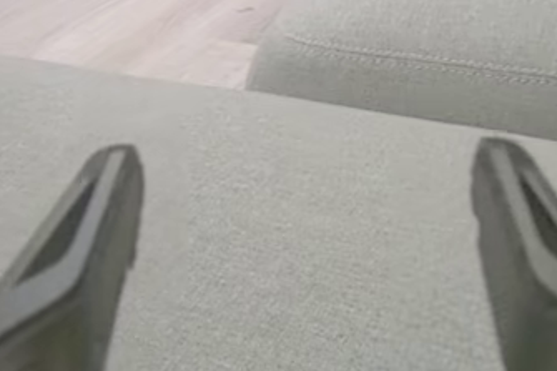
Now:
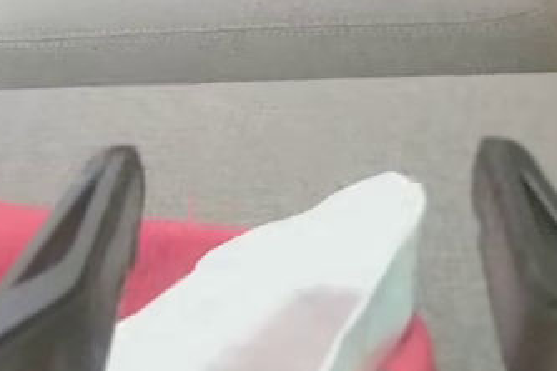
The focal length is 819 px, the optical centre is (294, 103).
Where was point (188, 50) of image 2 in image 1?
[537, 95]
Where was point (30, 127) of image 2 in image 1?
[399, 165]
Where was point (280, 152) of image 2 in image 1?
out of view
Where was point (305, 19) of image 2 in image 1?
out of view
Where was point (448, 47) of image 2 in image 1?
out of view
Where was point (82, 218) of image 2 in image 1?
on the gripper
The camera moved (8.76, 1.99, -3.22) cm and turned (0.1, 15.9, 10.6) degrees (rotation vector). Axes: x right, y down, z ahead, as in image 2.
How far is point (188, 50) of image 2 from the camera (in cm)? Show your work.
Match in image 1: (537, 95)
Lens distortion: small
Corrected for the turn = (537, 95) rotated by (-0.1, -15.9, -10.6) degrees = (299, 75)
Parallax in x = 299 - 188 = 111 px
Pixels from centre = 299 - 294 = 5 px
Depth = (focal length * move right - pixels from centre * move ahead) / parallax = (819 * 8.76 - 5 * (-3.22)) / 111 = (7174.44 - (-16.1)) / 111 = 7190.54 / 111 = 64.8 cm
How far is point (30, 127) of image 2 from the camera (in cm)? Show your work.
Match in image 1: (399, 165)
Lens distortion: small
Corrected for the turn = (399, 165) rotated by (-0.1, -15.9, -10.6) degrees = (181, 167)
Parallax in x = 181 - 30 = 151 px
Pixels from centre = 181 - 294 = -113 px
Depth = (focal length * move right - pixels from centre * move ahead) / parallax = (819 * 8.76 - (-113) * (-3.22)) / 151 = (7174.44 - 363.86) / 151 = 6810.58 / 151 = 45.1 cm
